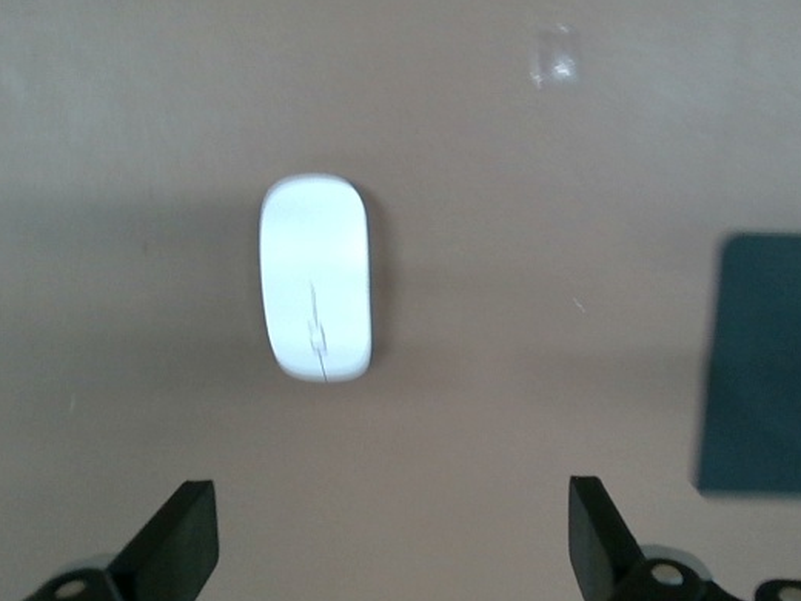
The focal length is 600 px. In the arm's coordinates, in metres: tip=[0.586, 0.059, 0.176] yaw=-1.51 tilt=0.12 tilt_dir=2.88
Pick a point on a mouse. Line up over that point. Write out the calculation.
Mouse: pixel (313, 214)
Spot straight below the gripper: (426, 309)
Gap right in the image: about -0.060 m
Gap up in the image: about 0.057 m
Image right, in the arm's axes = (cos(yaw), sin(yaw)) = (cos(-1.51), sin(-1.51)) = (0.061, -0.998)
Image up, in the arm's axes = (-sin(yaw), cos(yaw)) = (0.998, 0.061)
Move = gap right * image right + gap up * image up = -0.060 * (0.061, -0.998) + 0.057 * (0.998, 0.061) = (0.053, 0.063) m
Goal = tip + move = (0.586, 0.059) + (0.053, 0.063) = (0.639, 0.122) m
Length of the move = sqrt(0.053^2 + 0.063^2) = 0.082 m
Already lined up (within 0.02 m)? 0.082 >= 0.02, so no
